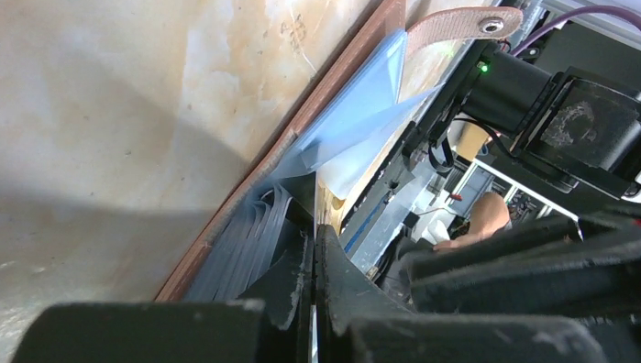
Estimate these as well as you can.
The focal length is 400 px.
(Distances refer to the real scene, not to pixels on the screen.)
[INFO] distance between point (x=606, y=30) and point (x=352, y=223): 56.7 centimeters
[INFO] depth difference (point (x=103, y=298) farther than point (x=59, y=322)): 6.0 centimeters
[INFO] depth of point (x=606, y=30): 61.3 centimeters
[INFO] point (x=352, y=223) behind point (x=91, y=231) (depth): 25.9 centimeters
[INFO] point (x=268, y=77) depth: 9.9 centimeters
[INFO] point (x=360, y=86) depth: 13.2 centimeters
